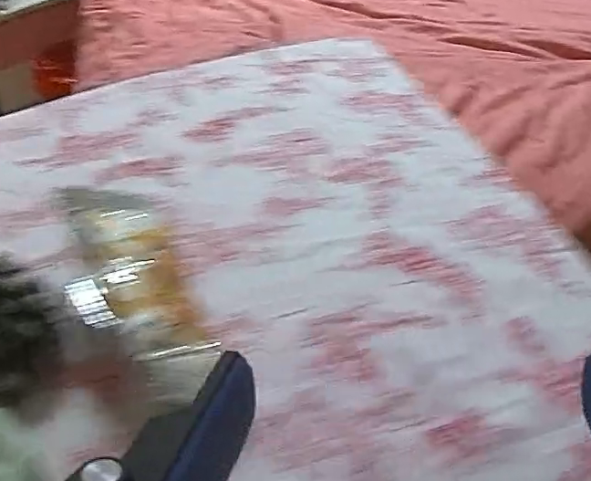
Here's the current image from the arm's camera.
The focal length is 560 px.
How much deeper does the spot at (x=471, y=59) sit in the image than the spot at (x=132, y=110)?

around 59.8cm

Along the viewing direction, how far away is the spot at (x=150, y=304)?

around 23.2cm

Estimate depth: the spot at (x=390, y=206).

around 29.6cm

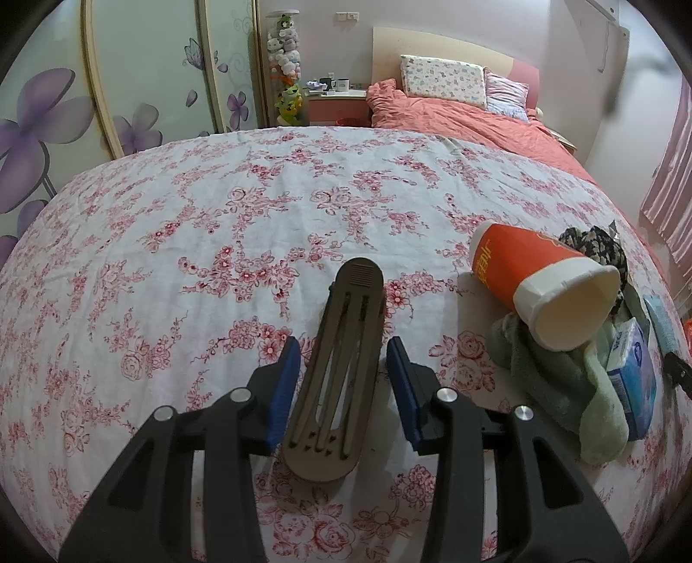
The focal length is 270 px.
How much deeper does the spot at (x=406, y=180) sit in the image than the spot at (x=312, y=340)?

around 9.9cm

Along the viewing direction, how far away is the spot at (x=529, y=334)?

around 10.4cm

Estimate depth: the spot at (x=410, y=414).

around 7.5cm

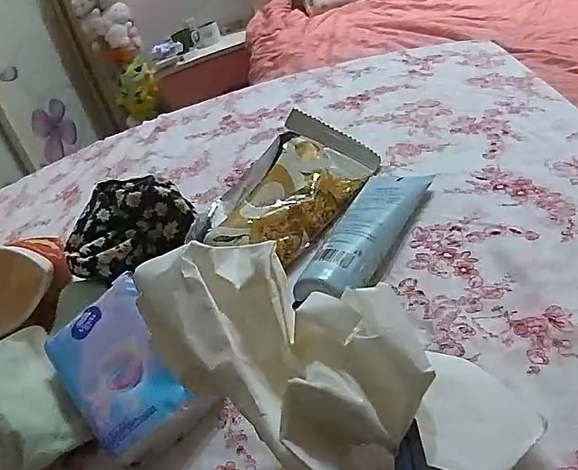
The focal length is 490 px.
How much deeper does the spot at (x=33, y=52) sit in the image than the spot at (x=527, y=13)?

around 38.1cm

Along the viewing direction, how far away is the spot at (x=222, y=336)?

around 10.2cm

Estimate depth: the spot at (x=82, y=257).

around 23.2cm

